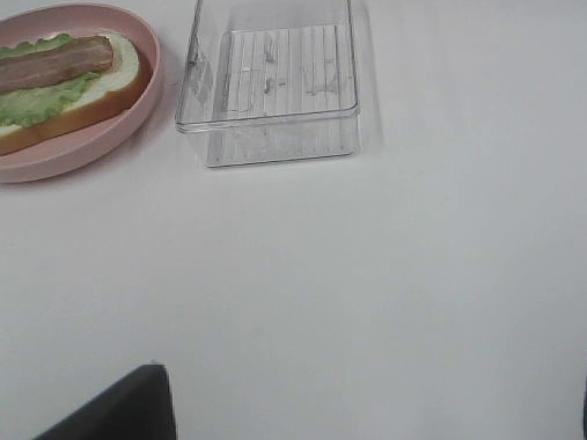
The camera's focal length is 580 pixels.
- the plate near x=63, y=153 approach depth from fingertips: 13 in
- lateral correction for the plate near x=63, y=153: Left
